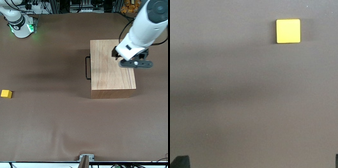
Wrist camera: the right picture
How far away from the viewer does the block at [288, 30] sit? around 52.9 centimetres
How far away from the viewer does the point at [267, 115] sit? around 63.7 centimetres
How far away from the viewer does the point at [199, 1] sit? around 57.0 centimetres
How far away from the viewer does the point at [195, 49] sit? around 60.7 centimetres
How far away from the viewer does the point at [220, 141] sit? around 67.6 centimetres
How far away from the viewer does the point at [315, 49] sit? around 57.1 centimetres
